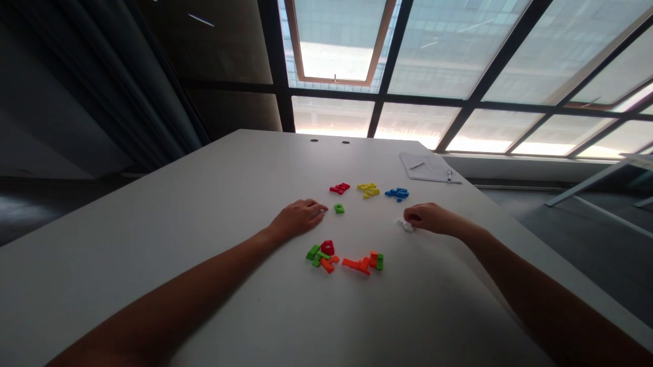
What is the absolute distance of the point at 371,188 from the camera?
560 mm

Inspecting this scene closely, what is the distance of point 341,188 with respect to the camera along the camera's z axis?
54.6 cm

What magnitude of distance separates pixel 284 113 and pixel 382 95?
0.86m

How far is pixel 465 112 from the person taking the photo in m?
1.35

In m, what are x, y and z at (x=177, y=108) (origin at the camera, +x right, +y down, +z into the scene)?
(-1.165, -0.785, 1.364)

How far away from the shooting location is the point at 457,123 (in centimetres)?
145.3

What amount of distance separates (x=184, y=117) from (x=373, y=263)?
6.293ft

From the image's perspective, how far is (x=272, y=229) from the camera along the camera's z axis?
37.1 centimetres

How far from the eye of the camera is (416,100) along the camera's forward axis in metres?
1.35

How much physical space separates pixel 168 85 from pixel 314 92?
3.360 ft

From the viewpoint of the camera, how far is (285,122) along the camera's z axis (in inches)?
61.58

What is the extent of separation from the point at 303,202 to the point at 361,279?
256mm

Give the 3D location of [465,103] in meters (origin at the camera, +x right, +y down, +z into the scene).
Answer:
(1.230, -0.948, 1.317)

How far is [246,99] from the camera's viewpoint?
4.469 ft

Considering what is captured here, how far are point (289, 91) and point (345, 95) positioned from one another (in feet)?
1.50

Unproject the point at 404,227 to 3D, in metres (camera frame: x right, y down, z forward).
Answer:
(0.202, 0.150, 0.397)

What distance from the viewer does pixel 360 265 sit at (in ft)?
1.05
